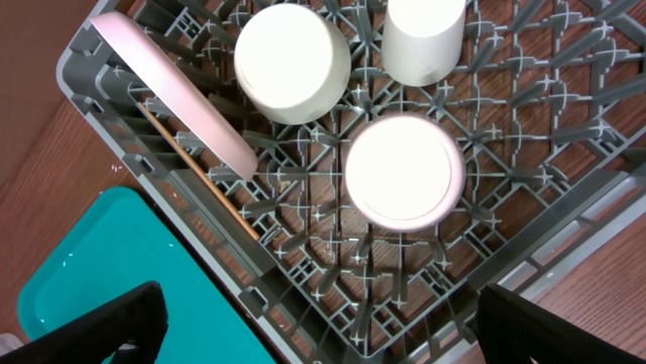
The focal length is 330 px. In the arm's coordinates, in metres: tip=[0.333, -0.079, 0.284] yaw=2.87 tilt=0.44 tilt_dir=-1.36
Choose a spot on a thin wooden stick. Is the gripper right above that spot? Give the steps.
Thin wooden stick: pixel (169, 138)
Spot straight below the gripper: (370, 210)
Error right in the picture ≈ -0.264 m
Error up in the picture ≈ 0.076 m
Picture right, in the arm's axes = (cos(yaw), sin(yaw)) = (cos(2.87), sin(2.87)) = (-0.963, 0.268)
Picture up, in the arm's axes = (-sin(yaw), cos(yaw)) = (-0.268, -0.963)
Move = error right × picture right + error up × picture up = -0.264 × (-0.963, 0.268) + 0.076 × (-0.268, -0.963) = (0.234, -0.144) m
New position = tip + move = (0.333, -0.079) + (0.234, -0.144) = (0.567, -0.223) m
Length of the move = √(0.234² + (-0.144)²) = 0.275 m
Lined up (within 0.02 m)? 0.275 ≥ 0.02, so no
